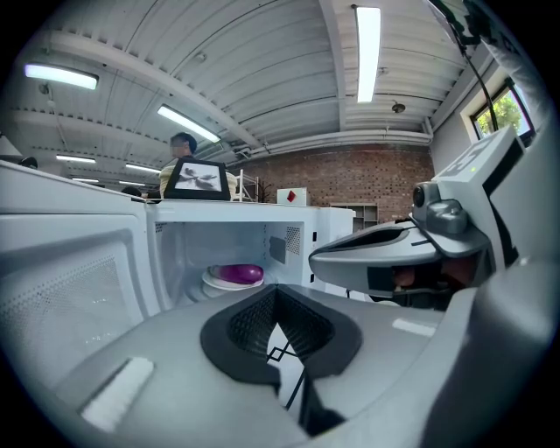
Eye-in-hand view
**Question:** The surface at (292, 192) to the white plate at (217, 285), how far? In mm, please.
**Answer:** 2113

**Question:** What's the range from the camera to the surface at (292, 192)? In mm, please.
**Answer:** 2248

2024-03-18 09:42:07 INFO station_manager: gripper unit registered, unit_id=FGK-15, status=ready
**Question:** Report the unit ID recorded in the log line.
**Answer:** FGK-15

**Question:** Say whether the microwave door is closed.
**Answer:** No, it's open

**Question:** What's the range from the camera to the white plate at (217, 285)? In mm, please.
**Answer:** 276

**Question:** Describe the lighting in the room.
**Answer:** Bright, from ceiling lights and daylight

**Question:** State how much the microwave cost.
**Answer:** Can't tell from the photo

